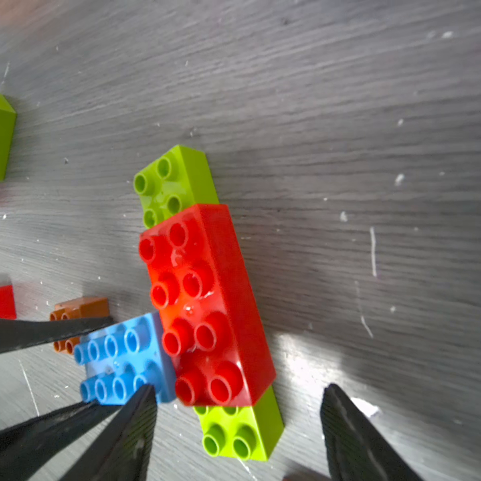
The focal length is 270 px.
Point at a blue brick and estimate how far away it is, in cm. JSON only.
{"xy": [122, 354], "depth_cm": 11.9}
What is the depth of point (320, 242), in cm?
10.9
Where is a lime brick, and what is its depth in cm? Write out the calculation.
Pixel: (242, 431)
Endpoints: (202, 441), (281, 420)
Size in pixels = sqrt((281 - 202)^2 + (441 - 420)^2) = 82 px
True size: about 3.5 cm
Depth = focal length * true size / size in pixels = 270 * 3.5 / 82 = 11.5 cm
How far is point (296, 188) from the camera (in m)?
0.112
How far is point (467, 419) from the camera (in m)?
0.089
